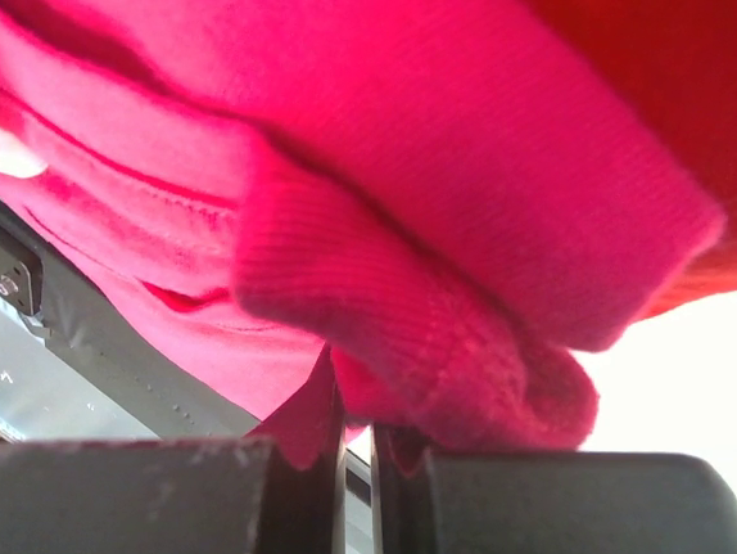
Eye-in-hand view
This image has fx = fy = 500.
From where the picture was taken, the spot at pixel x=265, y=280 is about 3.1 inches away.
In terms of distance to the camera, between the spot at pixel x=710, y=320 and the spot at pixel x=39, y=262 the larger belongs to the spot at pixel x=39, y=262.
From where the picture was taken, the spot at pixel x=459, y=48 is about 3.0 inches away.
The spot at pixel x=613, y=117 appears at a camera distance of 3.3 inches.
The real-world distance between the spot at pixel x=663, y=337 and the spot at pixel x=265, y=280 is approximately 5.8 inches.
